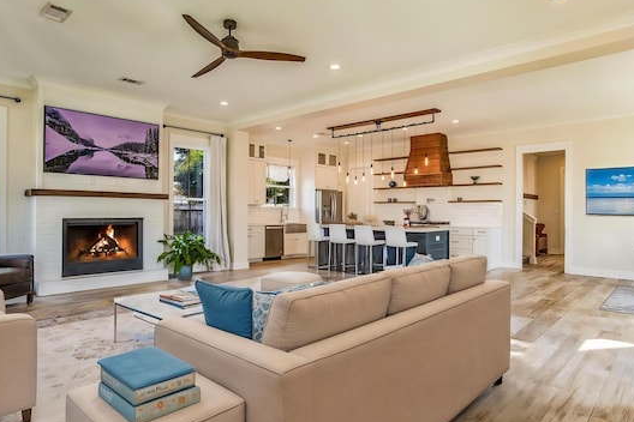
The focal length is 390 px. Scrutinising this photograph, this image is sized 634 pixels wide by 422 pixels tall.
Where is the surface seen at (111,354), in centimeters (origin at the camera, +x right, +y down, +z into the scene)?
(-163, 114, 309)

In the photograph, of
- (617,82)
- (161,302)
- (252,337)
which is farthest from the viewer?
(617,82)

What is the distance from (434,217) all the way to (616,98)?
4.20 m

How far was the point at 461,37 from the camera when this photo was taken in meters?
3.90

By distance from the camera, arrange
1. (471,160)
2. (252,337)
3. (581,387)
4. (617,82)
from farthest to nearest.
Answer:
(471,160) > (617,82) > (581,387) > (252,337)

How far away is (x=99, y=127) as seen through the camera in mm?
5873

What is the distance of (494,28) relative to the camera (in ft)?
12.1

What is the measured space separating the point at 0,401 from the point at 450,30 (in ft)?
14.0

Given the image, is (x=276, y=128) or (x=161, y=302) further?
(x=276, y=128)

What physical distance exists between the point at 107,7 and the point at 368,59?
8.47 feet

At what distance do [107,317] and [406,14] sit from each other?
422 cm

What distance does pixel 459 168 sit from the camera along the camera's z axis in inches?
348

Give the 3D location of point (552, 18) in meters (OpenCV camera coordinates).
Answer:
(2.05, -1.67, 3.48)

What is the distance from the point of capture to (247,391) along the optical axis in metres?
1.29

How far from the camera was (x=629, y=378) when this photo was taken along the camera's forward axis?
2.75m

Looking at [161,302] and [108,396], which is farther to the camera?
[161,302]

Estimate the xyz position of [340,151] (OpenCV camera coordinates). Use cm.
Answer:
(62, -158, 1060)

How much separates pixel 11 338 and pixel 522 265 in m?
8.55

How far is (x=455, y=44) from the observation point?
4055 millimetres

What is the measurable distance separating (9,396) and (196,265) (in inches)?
210

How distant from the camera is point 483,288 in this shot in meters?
2.49

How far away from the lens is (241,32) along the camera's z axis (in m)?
3.86

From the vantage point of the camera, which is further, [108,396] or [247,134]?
[247,134]
